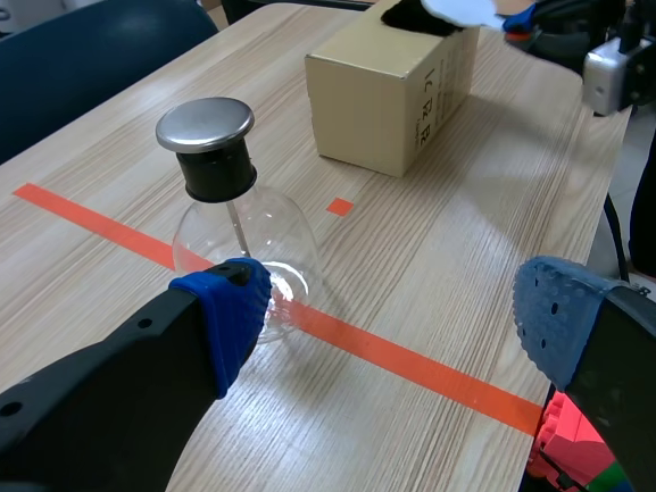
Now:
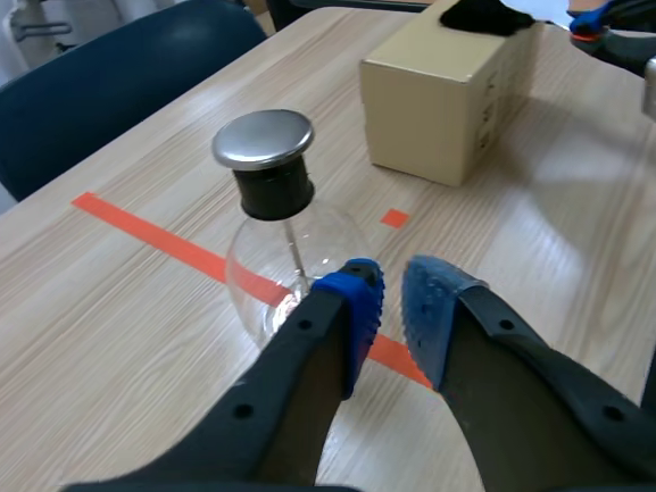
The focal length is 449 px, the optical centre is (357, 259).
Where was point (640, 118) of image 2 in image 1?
[571, 113]
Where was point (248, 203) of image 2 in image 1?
[191, 186]
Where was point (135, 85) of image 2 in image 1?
[81, 75]
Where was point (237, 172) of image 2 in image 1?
[180, 155]
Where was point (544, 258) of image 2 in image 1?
[476, 242]
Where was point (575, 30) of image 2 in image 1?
[509, 30]
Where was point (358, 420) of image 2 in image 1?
[303, 393]
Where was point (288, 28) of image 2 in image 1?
[239, 23]
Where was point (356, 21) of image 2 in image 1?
[307, 17]
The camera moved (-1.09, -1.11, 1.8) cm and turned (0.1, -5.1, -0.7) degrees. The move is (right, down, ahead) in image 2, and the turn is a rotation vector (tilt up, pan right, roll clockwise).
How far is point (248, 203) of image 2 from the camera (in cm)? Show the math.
Match in image 1: (191, 186)
Lens distortion: small
With the camera's turn undone = (191, 186) rotated by (-0.1, 5.1, 0.7) degrees = (236, 187)
Parallax in y = 187 - 203 = -16 px
Pixels from centre = 187 - 259 = -72 px
Depth = (focal length * move down - pixels from centre * move ahead) / parallax = (449 * (-1.11) - (-72) * 1.8) / (-16) = (-498.39 - (-129.6)) / (-16) = -368.79 / (-16) = 23.0 cm
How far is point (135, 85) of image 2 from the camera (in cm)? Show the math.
Match in image 1: (81, 75)
Lens distortion: small
With the camera's turn undone = (81, 75) rotated by (-0.1, 5.1, 0.7) degrees = (136, 82)
Parallax in y = 82 - 85 = -3 px, too small to triangulate
Depth ~ 60.3 cm
